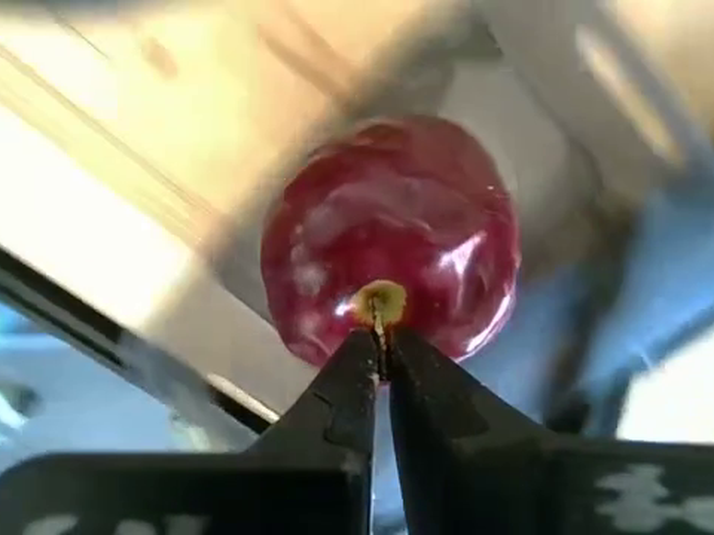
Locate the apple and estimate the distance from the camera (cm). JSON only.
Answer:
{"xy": [391, 238], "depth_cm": 11.8}

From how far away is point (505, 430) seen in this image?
0.061 meters

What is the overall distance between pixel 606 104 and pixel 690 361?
0.162 meters

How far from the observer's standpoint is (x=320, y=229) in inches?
4.79

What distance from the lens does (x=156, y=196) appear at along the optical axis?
240mm

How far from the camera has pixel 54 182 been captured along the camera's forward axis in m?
0.236

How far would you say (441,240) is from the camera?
0.392ft

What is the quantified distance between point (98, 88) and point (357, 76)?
0.120 m

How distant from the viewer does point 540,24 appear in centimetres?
20.6

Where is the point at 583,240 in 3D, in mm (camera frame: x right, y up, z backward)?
(115, 14, -252)

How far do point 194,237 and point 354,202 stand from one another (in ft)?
0.512

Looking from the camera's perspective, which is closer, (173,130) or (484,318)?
(484,318)

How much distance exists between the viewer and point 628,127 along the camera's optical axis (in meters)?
0.227

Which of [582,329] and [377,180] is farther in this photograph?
[582,329]

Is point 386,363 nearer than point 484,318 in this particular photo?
Yes

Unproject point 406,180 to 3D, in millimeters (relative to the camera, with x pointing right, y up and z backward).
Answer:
(12, 22, -124)

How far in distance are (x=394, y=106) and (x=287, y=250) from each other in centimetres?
12.3

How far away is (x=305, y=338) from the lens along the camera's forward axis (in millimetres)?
126
